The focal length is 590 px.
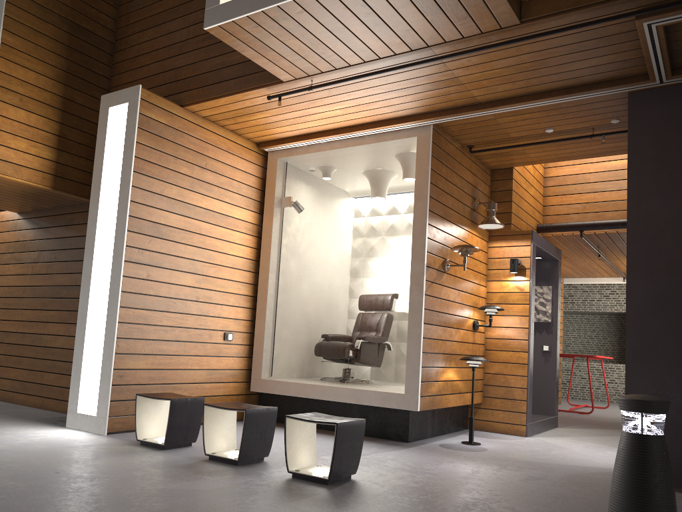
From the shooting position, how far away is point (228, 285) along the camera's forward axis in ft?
20.4

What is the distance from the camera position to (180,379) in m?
5.66

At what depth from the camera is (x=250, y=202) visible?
256 inches

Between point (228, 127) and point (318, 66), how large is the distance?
178 cm

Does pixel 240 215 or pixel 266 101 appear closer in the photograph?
pixel 266 101

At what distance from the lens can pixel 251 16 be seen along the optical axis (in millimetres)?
4032

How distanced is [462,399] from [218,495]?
3.57 meters

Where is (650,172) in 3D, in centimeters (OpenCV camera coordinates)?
(245, -90, 467)

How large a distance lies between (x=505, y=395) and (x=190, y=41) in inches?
196

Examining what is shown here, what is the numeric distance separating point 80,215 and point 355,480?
4358 mm

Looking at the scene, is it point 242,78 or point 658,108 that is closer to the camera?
point 658,108

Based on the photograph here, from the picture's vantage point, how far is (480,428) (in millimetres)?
6761

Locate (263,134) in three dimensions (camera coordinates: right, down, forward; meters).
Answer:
(-0.83, -1.61, 6.30)

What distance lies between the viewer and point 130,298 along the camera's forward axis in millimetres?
5186

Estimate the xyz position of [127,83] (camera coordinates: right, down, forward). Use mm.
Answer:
(-2252, -2134, 6222)

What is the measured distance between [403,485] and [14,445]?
112 inches

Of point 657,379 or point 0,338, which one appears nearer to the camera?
point 657,379

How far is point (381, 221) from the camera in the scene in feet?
25.4

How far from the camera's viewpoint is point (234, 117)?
5.88m

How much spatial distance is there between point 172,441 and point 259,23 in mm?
3131

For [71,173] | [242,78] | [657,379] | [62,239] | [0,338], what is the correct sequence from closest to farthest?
[657,379]
[242,78]
[71,173]
[62,239]
[0,338]

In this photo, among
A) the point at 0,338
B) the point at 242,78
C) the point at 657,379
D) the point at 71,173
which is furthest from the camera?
the point at 0,338

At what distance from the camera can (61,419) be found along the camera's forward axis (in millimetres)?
5651
